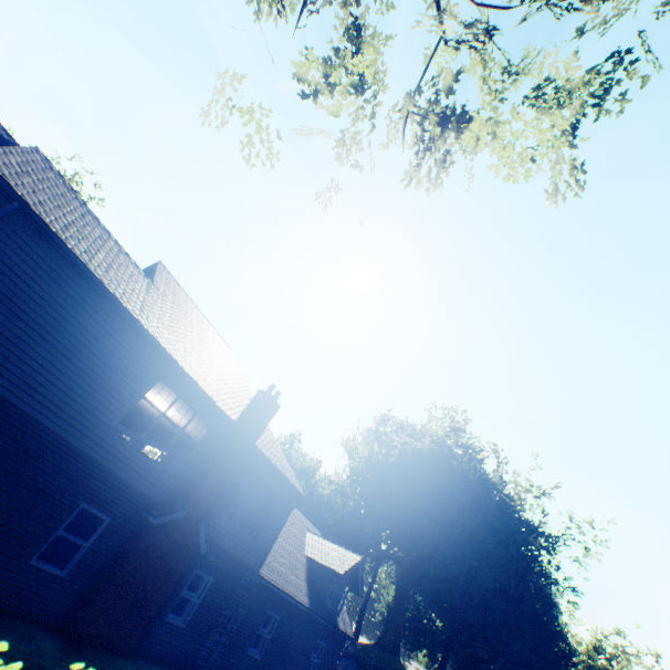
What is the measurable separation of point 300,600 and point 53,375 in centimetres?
1465

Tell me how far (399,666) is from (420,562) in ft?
44.6

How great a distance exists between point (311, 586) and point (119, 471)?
13.4 meters

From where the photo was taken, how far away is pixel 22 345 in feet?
27.9

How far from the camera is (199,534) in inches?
458

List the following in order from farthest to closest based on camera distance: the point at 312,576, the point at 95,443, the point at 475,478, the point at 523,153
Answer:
the point at 475,478 → the point at 312,576 → the point at 95,443 → the point at 523,153

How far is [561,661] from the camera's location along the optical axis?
45.7 metres

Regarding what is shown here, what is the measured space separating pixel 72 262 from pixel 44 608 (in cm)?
890

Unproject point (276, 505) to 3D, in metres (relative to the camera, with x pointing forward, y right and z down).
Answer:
(15.37, -2.55, 7.51)

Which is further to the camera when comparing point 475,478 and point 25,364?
point 475,478

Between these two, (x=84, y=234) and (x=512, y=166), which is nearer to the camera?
(x=512, y=166)

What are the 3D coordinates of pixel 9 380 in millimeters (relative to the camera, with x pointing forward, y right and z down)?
(8304, -7734, 1099)

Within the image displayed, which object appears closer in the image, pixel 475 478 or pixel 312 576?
pixel 312 576

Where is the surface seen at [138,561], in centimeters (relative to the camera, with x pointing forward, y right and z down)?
(1014, -572, 660)

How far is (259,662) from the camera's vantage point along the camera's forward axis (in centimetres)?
1469

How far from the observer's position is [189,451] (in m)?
21.2

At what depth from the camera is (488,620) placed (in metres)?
46.3

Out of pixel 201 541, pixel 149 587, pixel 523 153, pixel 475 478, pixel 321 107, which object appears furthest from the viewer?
pixel 475 478

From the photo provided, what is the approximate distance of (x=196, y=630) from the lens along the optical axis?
1231cm

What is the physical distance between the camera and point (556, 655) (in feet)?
149

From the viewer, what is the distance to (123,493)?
1034 centimetres

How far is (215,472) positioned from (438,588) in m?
46.9

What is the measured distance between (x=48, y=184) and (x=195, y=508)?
1068 cm
